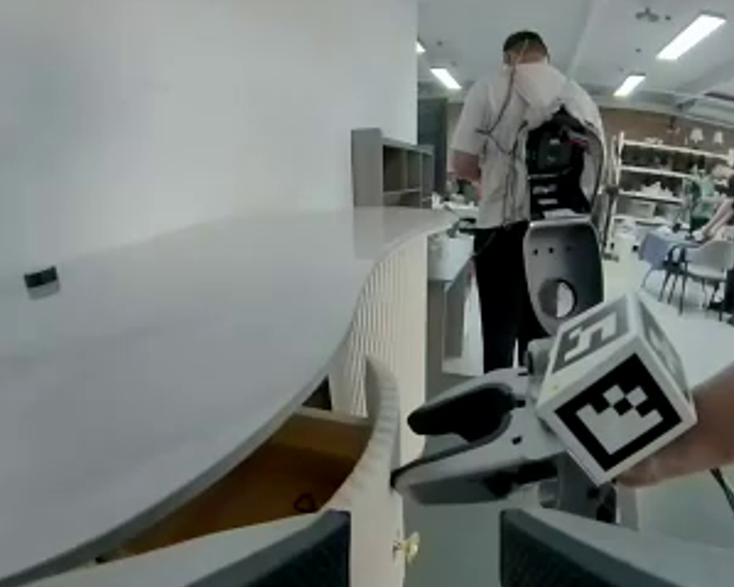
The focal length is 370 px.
- Is the surface at 470,40 farther from the camera than the surface at 335,480, or is it the other way around?
- The surface at 470,40.
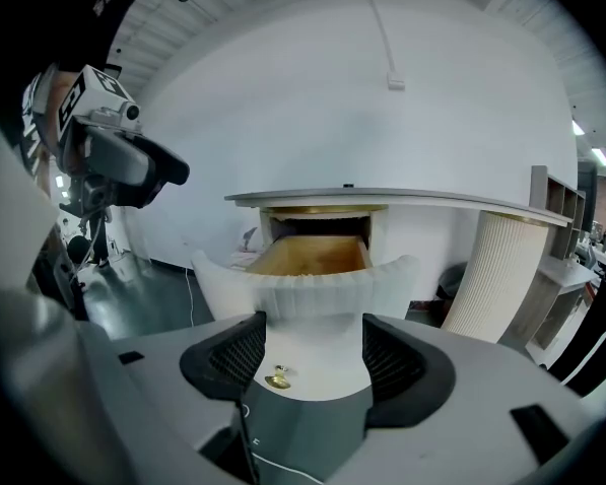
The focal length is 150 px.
- Is the surface at 326,172 farther from the camera than the surface at 343,201, or is it the other way around?
- The surface at 326,172.
